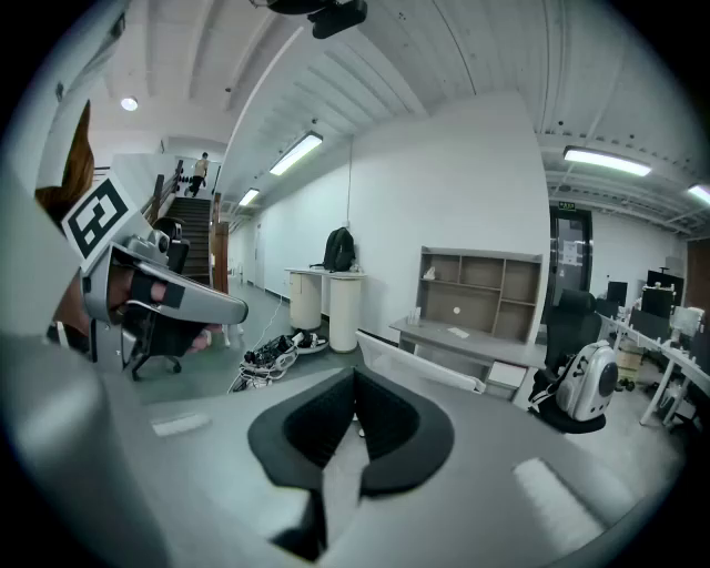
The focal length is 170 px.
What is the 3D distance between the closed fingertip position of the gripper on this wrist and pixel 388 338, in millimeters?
1708

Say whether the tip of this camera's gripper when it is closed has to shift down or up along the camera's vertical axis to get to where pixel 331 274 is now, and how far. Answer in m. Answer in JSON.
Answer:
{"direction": "up", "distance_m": 0.132}

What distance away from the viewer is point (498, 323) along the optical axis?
100.7 centimetres

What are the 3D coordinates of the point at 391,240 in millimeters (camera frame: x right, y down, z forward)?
(358, -432, 1618)

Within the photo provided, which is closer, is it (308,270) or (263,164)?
(308,270)

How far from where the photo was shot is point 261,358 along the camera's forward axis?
1191mm

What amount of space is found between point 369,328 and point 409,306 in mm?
562

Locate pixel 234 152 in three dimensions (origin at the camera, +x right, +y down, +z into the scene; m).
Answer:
(-1.855, -2.022, 1.852)

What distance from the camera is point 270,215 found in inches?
148.11

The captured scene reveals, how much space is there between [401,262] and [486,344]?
3.242 feet

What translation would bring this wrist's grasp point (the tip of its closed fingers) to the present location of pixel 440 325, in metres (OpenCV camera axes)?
(0.670, 0.272, 1.086)

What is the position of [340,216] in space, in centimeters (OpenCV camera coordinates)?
(-19.4, -86.4, 208.0)

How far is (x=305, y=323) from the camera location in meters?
1.963

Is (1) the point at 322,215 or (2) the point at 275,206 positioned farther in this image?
(2) the point at 275,206

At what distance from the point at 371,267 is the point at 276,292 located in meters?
2.606

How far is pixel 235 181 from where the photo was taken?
2.869 metres

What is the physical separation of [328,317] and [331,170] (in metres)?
2.120

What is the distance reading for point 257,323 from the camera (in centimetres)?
201.3

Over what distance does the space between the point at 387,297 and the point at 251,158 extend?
10.215 ft

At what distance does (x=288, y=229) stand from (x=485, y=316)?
328.0cm

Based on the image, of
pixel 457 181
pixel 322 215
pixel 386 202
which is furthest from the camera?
pixel 322 215

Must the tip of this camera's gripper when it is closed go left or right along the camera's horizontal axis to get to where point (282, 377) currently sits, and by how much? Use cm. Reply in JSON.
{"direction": "left", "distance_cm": 53.4}

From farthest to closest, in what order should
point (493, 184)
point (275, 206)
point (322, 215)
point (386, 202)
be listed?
point (275, 206), point (322, 215), point (386, 202), point (493, 184)

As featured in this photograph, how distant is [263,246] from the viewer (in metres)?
4.076

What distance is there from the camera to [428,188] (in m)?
1.309

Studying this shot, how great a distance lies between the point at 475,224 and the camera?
109.8cm

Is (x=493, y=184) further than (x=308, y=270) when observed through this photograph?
No
